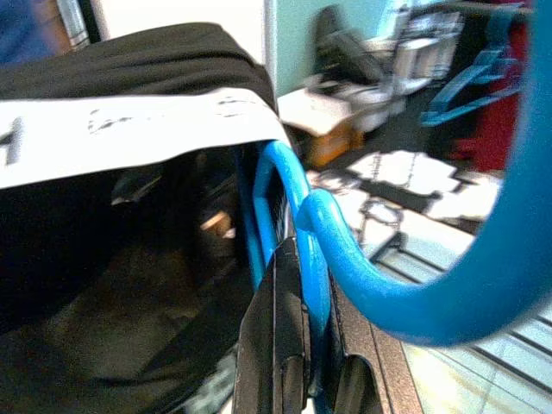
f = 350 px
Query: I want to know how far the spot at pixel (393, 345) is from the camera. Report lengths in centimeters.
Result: 6.4
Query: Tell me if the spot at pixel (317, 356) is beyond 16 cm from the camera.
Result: No.
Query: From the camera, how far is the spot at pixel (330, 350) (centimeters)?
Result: 6.8
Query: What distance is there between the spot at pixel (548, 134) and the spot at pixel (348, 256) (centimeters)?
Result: 3.6
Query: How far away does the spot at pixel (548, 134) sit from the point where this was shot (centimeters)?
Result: 5.2
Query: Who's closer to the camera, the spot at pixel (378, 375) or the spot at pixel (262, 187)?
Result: spot at pixel (378, 375)
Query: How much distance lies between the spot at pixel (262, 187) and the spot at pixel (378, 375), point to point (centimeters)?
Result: 8.4
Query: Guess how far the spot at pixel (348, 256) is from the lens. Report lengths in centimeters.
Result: 6.2
